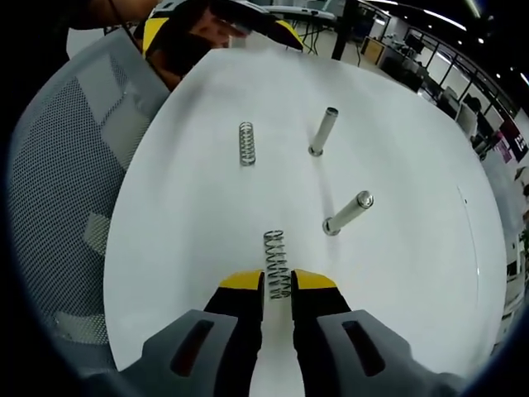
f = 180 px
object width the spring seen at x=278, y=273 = 1.5cm
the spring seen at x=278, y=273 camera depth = 12.1cm
